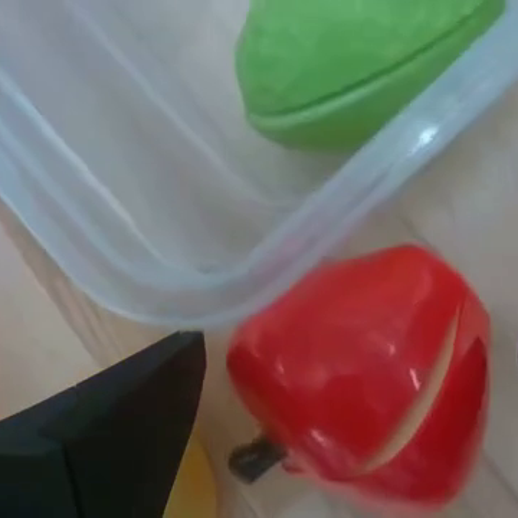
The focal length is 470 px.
Given the red fruit at (361, 374), is the light green fruit at (354, 58) down or up from it in the picture?
Answer:
up
Keeping the camera still, which direction would the red fruit at (361, 374) have to move to be centred left-to-right in the image? Answer left or right.
Answer:
left
